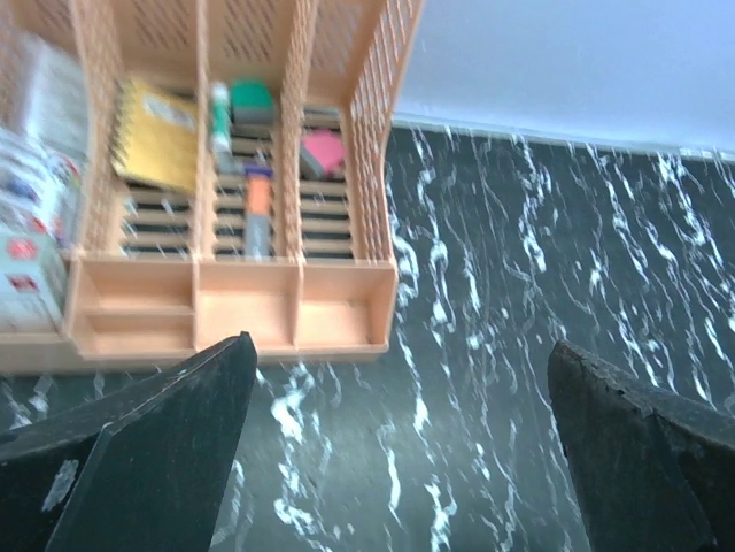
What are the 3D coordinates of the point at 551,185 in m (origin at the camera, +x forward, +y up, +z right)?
(0.654, 0.122, 0.249)

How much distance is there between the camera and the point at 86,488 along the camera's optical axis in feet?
0.24

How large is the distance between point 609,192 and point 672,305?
0.579 feet

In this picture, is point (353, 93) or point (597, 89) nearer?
point (353, 93)

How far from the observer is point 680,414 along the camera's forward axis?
8.0cm

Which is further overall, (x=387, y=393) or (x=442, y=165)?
(x=442, y=165)

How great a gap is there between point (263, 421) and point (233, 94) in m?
0.35

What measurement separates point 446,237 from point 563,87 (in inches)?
10.70

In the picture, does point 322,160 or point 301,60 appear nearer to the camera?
point 301,60

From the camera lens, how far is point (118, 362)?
1.358ft

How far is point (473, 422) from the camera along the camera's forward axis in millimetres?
488

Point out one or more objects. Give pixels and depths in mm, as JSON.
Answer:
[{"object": "orange organizer", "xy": [191, 311], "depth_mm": 408}]

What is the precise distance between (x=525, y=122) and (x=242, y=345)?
2.093 feet

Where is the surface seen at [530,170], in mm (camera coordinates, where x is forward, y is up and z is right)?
(655, 141, 219)

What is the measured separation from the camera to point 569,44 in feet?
1.89

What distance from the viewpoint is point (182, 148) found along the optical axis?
1.651 ft

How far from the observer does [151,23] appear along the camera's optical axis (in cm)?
49.4

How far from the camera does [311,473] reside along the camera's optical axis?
1.418 feet
